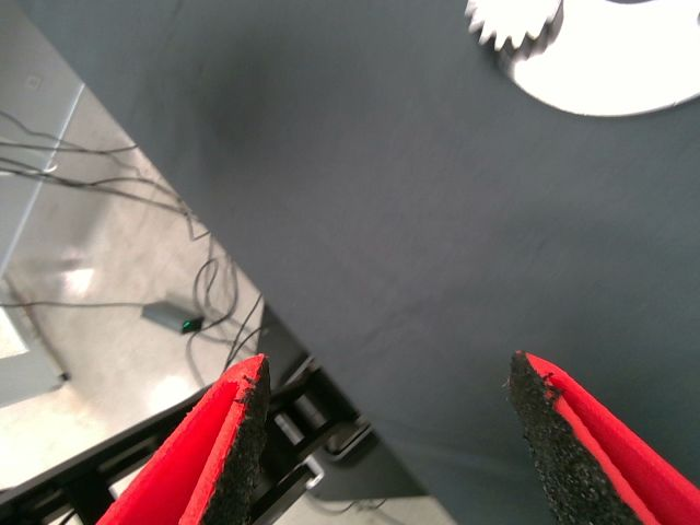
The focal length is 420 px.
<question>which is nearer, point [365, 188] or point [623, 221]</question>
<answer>Point [623, 221]</answer>
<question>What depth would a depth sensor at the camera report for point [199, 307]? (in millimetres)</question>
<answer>1593 mm</answer>
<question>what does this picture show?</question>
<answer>a gripper with red and black fingers is over a dark tabletop, with a white object that has a toothed part near the top right and cables on the floor below.</answer>
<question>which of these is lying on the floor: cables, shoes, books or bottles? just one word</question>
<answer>cables</answer>
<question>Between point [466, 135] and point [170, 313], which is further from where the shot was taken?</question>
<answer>Point [170, 313]</answer>
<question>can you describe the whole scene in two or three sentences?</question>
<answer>a dark grey surface fills most of the view, with a white object with a toothed, gear-like part in the top right corner. two red and black gripper fingers poke in from the bottom. off the edge on the left, there's a pale shiny floor with black cables and a small dark box with a green light.</answer>
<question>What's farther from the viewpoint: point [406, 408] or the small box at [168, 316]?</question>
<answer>The small box at [168, 316]</answer>
